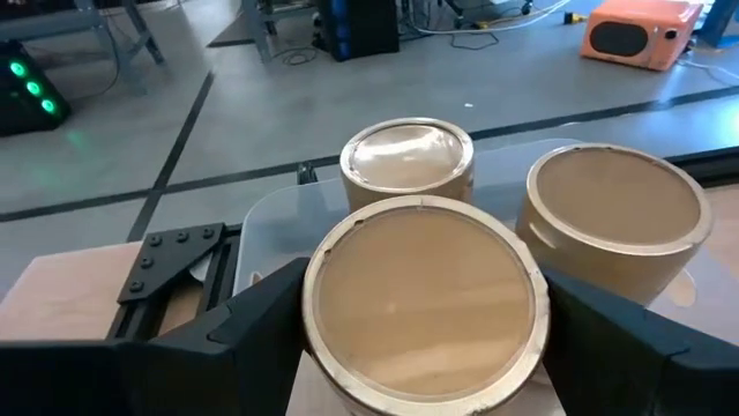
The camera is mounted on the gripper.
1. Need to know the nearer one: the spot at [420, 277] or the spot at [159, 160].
That would be the spot at [420, 277].
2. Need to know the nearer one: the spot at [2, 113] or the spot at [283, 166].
That would be the spot at [283, 166].
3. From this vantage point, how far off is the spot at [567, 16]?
I'd say 8.8 feet.
